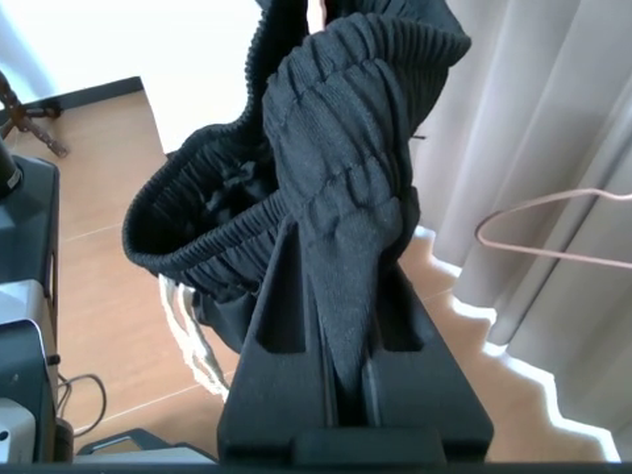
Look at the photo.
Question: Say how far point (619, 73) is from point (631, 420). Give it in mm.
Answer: 877 mm

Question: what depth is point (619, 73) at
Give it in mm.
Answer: 780 mm

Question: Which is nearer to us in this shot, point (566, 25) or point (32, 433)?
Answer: point (32, 433)

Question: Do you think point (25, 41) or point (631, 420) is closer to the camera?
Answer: point (631, 420)

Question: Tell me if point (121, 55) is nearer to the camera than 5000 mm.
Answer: yes

